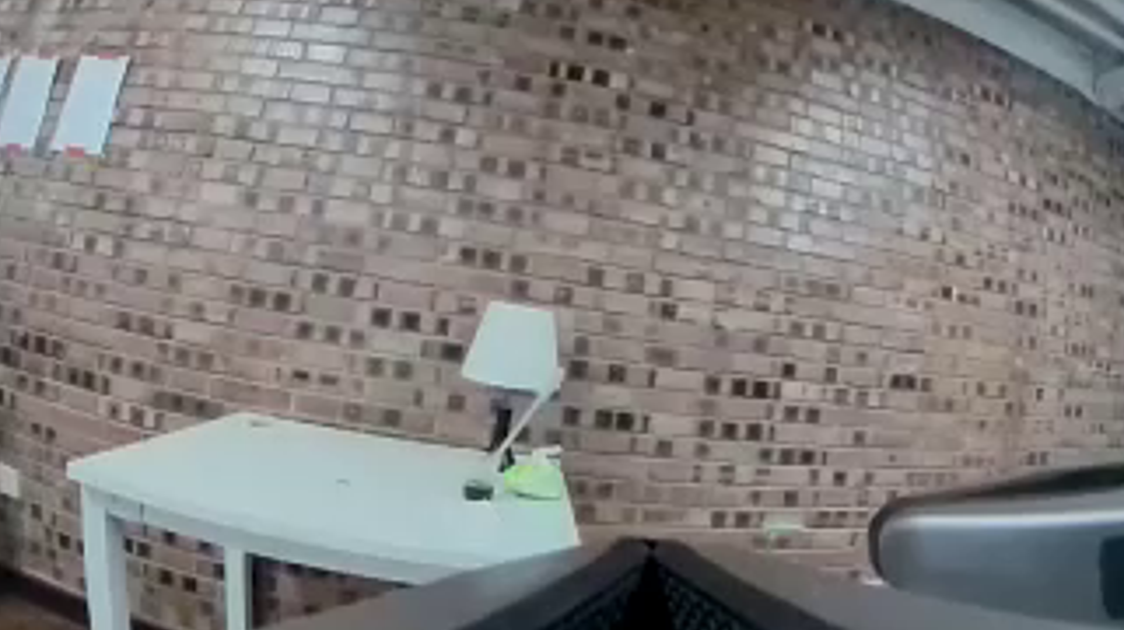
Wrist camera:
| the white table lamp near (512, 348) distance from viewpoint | 106 centimetres |
